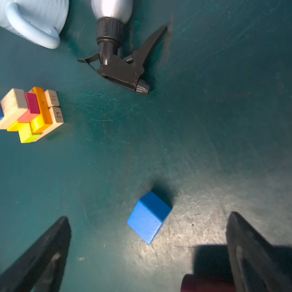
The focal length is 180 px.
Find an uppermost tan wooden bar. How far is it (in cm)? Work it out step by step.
Location: (14, 107)
Edge pixels: (1, 100), (18, 118)
Apparent size = sqrt((18 - 1)^2 + (118 - 100)^2) = 25 px
Actual size: about 3.3 cm
Depth = focal length * actual size / apparent size = 180 * 3.3 / 25 = 23.8 cm
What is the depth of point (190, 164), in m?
0.19
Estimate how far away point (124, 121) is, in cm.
22.5
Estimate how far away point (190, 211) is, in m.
0.19
